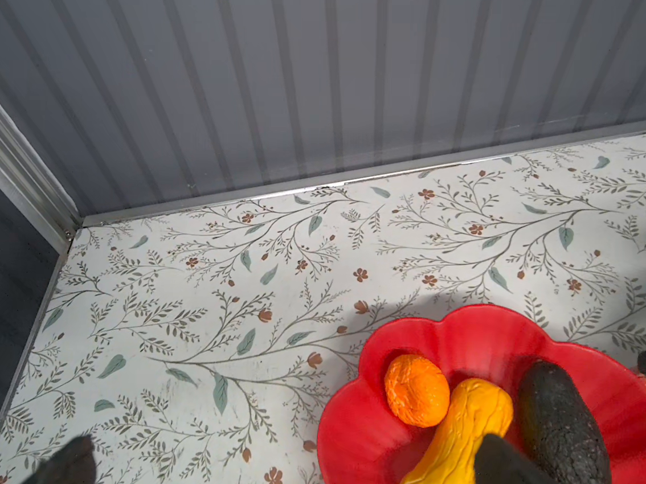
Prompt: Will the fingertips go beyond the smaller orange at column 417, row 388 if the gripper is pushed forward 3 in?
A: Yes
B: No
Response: B

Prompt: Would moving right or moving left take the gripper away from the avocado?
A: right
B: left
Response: B

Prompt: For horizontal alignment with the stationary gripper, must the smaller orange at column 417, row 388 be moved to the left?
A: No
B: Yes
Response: B

